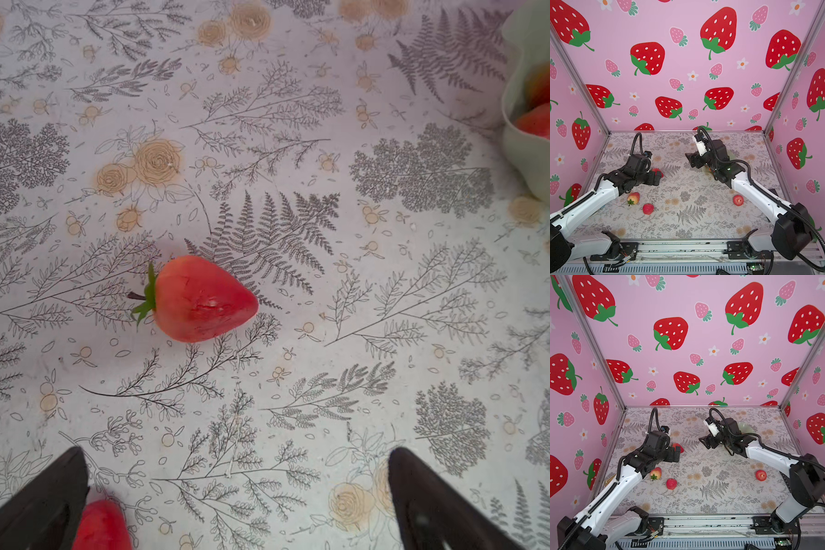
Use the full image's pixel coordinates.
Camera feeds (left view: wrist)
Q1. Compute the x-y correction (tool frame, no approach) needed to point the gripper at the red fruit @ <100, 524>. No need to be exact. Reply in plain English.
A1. The horizontal and vertical correction to target the red fruit @ <100, 524> is 3 in to the left and 5 in down.

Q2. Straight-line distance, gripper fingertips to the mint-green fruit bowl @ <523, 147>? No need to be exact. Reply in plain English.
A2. The mint-green fruit bowl @ <523, 147> sits 12 in from the gripper's fingertips.

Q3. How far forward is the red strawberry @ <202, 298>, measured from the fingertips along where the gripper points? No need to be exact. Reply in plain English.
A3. Only counting the approach direction, the red strawberry @ <202, 298> is forward of the fingertip plane by 4 in.

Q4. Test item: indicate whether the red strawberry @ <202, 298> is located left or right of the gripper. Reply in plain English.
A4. Relative to my fingers, the red strawberry @ <202, 298> is on my left.

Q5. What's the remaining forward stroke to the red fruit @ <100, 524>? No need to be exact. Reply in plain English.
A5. The along-axis distance from the fingertips to the red fruit @ <100, 524> works out to 2 in.

